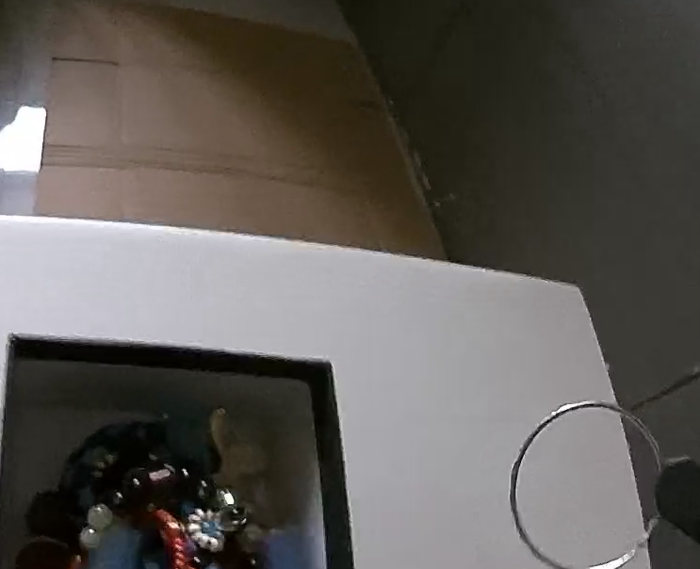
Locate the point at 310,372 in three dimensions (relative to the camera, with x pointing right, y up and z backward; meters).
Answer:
(-0.012, -0.028, -0.183)

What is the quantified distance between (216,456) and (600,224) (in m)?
0.705

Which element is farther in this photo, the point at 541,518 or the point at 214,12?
the point at 214,12

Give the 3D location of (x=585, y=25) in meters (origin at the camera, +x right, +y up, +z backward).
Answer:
(0.369, 0.389, -0.758)

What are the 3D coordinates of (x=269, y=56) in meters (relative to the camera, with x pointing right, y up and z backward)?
(-0.137, 0.466, -1.114)

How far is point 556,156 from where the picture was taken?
815mm

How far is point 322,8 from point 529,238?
0.833 metres

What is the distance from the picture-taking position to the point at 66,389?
0.154m

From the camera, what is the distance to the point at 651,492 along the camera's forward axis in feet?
2.030

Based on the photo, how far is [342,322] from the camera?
0.269m

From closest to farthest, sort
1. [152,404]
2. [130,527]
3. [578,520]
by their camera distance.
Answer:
[130,527] → [152,404] → [578,520]

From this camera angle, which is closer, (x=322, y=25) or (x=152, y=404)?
(x=152, y=404)

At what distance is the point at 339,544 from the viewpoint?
16.0 cm

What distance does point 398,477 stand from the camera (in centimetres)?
24.2

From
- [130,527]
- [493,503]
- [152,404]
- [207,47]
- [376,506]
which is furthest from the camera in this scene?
[207,47]

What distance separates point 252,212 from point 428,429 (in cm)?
64.8

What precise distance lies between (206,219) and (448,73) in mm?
543

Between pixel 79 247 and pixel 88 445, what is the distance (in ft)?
0.335

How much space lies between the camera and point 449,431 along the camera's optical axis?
0.269 metres

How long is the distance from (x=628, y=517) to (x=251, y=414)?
9.85 inches

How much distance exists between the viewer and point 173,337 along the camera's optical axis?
0.223 meters

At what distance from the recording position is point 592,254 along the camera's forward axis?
2.474 ft

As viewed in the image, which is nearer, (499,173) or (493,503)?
(493,503)
